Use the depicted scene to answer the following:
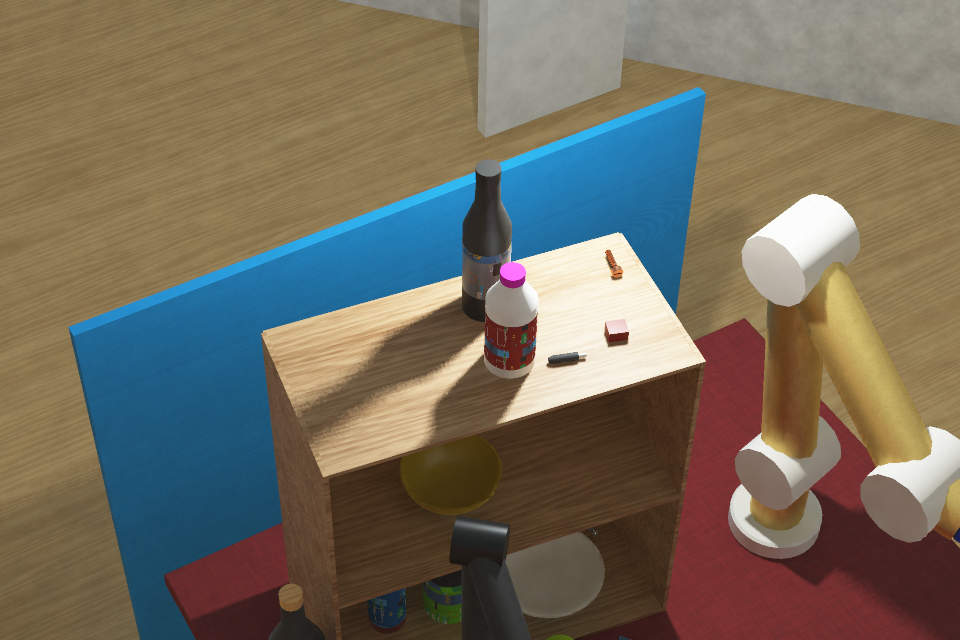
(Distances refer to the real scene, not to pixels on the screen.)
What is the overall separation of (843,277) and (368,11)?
8.790 ft

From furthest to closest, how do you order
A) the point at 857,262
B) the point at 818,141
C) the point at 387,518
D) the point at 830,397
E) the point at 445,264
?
the point at 818,141 > the point at 857,262 > the point at 830,397 > the point at 445,264 > the point at 387,518

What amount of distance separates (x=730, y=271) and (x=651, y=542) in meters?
1.64

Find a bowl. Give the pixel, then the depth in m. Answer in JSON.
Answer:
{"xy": [452, 475], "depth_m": 2.372}

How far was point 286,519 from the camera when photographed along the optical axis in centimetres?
242.3

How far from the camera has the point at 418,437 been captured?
2078 mm

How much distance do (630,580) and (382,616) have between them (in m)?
0.37

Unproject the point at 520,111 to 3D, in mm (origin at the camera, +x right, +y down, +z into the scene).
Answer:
(100, -516, 4369)

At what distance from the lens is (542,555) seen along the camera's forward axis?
2.61 metres

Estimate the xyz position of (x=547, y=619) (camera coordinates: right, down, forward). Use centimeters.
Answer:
(9.7, 43.1, 253.8)

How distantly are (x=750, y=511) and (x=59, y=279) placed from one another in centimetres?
197.3

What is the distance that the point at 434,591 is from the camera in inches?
97.46

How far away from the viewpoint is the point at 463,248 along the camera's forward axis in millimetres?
2141

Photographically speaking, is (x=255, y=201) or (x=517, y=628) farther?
(x=255, y=201)

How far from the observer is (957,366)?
3.87 m

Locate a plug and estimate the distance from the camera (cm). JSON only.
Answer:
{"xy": [566, 357], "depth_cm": 215.5}

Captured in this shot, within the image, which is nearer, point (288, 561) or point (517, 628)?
point (517, 628)

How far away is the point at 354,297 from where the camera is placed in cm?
270.8

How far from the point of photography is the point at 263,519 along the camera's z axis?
2.96m
